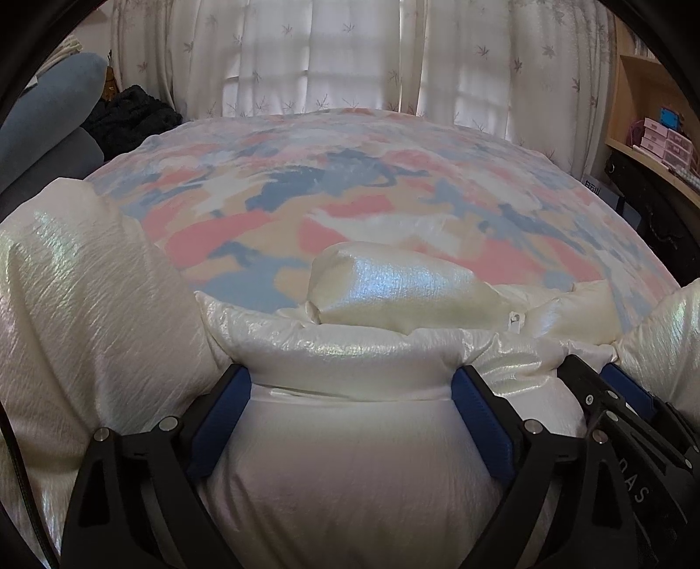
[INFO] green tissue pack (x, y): no green tissue pack in view
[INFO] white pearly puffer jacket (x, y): (394, 280)
